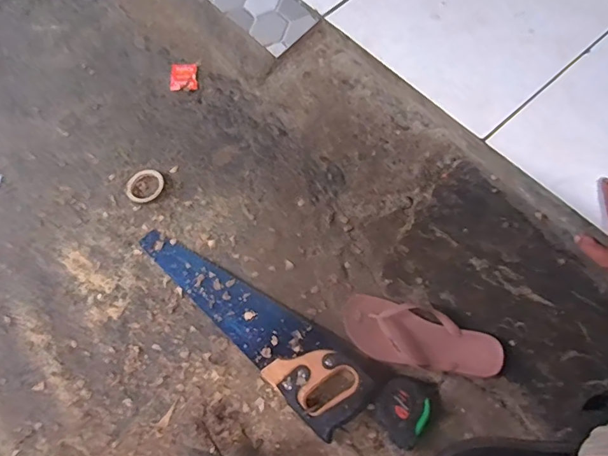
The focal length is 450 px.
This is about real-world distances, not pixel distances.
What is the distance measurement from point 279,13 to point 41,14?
0.569 m

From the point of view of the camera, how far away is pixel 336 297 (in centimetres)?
70.8

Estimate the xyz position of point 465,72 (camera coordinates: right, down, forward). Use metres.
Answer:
(0.284, -0.274, 0.781)

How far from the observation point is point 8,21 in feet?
3.392

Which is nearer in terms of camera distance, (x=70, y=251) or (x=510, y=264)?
(x=510, y=264)

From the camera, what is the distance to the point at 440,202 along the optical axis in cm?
74.0

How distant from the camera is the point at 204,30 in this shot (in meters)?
0.944

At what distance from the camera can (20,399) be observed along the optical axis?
2.310ft

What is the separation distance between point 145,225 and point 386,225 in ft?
1.402

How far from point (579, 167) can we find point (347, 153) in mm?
367

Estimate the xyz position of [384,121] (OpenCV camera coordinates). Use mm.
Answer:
(147, -193, 807)

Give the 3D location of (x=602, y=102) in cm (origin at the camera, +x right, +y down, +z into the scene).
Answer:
(49.1, -20.7, 72.4)

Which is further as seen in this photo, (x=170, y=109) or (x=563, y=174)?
(x=170, y=109)

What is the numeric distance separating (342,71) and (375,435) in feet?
2.077

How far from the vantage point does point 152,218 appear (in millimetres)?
813

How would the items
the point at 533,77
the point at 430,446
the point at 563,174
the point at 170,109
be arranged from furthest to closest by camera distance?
the point at 170,109, the point at 533,77, the point at 563,174, the point at 430,446

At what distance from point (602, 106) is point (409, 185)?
337mm

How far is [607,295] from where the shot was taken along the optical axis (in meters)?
0.640

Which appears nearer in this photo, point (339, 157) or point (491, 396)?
point (491, 396)

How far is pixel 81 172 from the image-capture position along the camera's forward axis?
864 millimetres

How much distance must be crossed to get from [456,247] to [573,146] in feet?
0.797

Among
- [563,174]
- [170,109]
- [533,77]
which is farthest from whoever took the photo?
[170,109]

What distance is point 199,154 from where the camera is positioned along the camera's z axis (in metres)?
0.854
